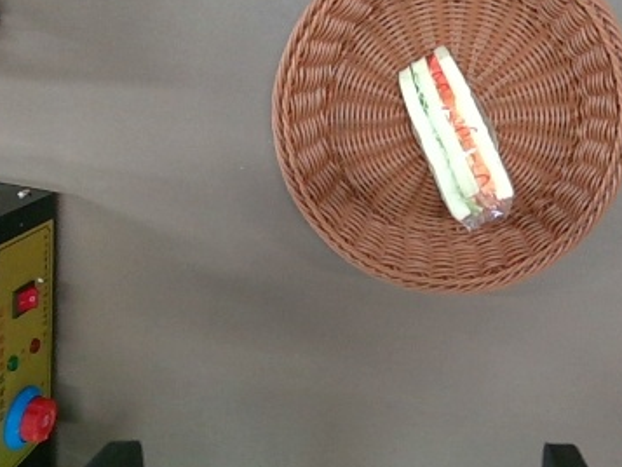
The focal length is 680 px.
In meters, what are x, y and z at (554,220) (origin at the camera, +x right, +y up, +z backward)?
(0.209, 0.011, -0.560)

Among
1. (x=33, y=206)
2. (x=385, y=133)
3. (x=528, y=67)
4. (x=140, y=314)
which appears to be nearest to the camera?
(x=528, y=67)

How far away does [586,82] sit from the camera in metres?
0.535

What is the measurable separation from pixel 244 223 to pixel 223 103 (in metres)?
0.112

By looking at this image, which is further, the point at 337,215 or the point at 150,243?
the point at 150,243

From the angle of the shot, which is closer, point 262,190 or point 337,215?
point 337,215

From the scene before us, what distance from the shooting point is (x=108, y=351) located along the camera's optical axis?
708 mm

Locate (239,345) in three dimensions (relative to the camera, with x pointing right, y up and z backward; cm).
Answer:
(-6.9, -11.1, -68.3)

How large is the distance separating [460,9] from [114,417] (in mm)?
530

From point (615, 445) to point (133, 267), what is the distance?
0.511m

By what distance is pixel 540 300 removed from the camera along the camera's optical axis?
24.41 inches

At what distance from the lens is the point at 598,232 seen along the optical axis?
1.946ft

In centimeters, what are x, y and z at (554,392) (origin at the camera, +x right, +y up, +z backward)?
(24.2, -15.8, -64.4)

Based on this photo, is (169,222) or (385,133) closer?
(385,133)

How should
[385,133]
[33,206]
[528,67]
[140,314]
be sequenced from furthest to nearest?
1. [140,314]
2. [33,206]
3. [385,133]
4. [528,67]

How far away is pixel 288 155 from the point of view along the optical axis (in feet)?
1.855

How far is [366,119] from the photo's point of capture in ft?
1.928

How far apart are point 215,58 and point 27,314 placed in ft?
0.944

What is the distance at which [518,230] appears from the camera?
580 millimetres

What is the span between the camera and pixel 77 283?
692 millimetres

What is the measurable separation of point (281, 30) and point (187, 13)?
8.3 centimetres

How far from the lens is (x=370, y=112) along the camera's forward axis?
0.585m

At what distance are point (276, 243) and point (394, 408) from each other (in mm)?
206
